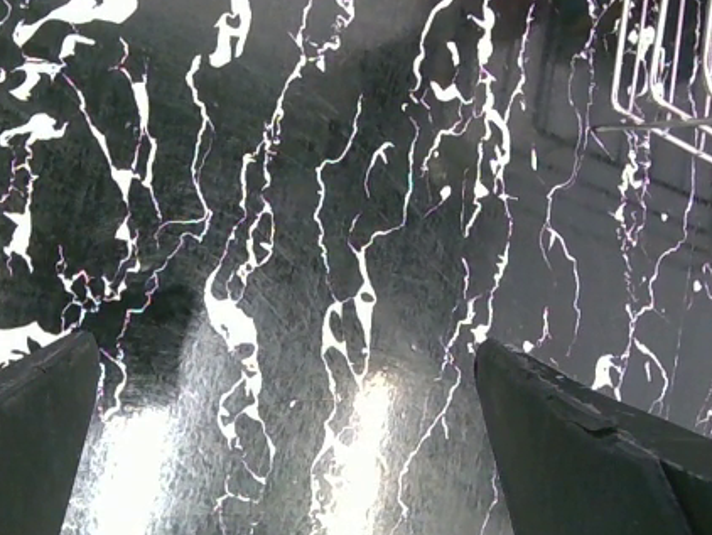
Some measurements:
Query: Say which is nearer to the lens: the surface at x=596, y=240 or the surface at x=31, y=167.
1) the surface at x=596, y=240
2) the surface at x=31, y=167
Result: 2
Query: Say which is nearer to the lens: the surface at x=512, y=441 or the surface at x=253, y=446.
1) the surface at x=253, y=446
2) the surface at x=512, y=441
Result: 2
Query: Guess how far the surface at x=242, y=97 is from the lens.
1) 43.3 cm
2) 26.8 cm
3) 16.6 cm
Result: 2
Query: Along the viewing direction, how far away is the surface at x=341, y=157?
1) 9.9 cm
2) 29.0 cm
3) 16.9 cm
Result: 2
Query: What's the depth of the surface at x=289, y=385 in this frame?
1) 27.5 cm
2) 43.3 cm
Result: 1
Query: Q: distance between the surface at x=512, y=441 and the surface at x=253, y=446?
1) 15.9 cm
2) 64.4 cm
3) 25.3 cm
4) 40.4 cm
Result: 1
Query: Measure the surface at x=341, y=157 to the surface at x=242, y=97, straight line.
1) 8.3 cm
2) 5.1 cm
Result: 2
